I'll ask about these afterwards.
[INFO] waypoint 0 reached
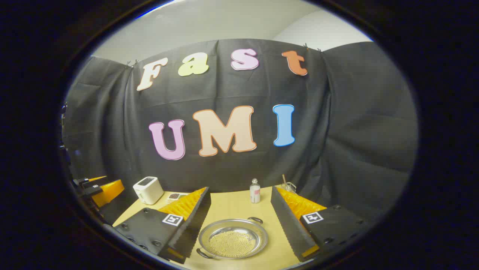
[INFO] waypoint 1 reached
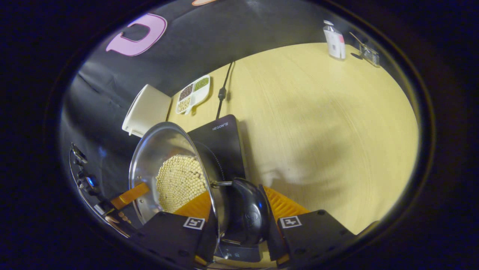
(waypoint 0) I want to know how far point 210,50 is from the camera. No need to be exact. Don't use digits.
sixty-four centimetres

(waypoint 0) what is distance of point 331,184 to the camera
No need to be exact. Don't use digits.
seventy centimetres

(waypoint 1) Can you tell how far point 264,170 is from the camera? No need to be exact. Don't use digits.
twenty-one centimetres

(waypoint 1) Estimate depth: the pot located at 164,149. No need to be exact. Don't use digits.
twenty-one centimetres

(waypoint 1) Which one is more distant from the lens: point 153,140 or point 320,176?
point 153,140

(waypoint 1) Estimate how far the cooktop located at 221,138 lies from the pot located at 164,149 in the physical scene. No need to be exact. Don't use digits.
twelve centimetres

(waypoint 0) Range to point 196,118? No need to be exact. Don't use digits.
seventy-one centimetres

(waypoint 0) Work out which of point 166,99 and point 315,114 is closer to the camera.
point 166,99

